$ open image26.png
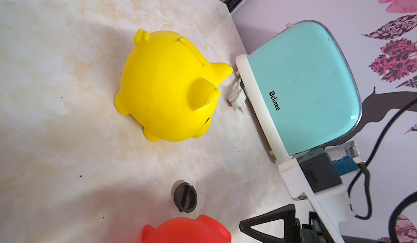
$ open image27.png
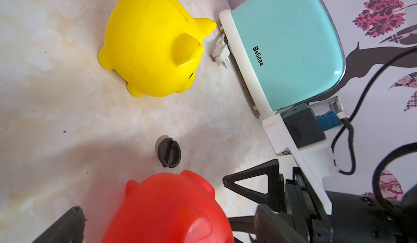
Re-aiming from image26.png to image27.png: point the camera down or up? down
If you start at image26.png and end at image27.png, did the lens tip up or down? down
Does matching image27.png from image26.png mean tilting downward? yes
